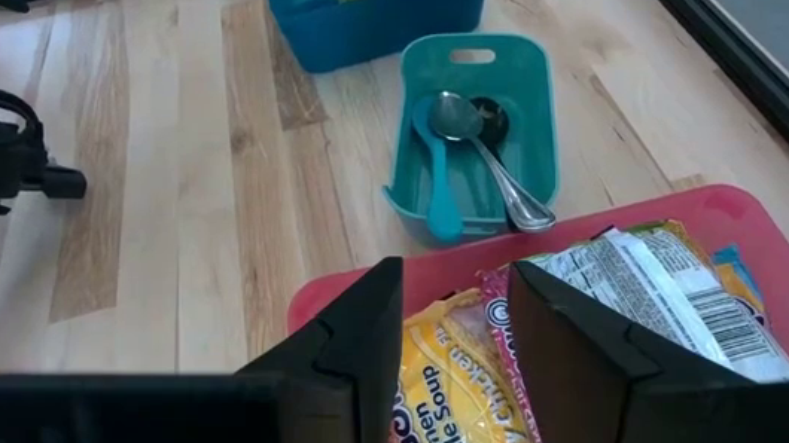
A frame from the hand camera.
Operator: As the camera sees it, are both 'the gripper isn't right of the black utensil seen at (x=493, y=113)' and 'the black utensil seen at (x=493, y=113) isn't left of the gripper' true?
Robot: yes
Operator: To set a sponge in the opposite half of the image from the part of the red tray seen at (x=725, y=217), should the robot put it in the left or right half?
Robot: left
Operator: If the red tray seen at (x=725, y=217) swapped spots with whatever lies at the centre of the frame, would the centre item head left or right?
Robot: right
Operator: Does `assert z(the packet seen at (x=457, y=415)) >= z(the black utensil seen at (x=493, y=113))` pass, with z the distance along the camera's optical axis?
Robot: no
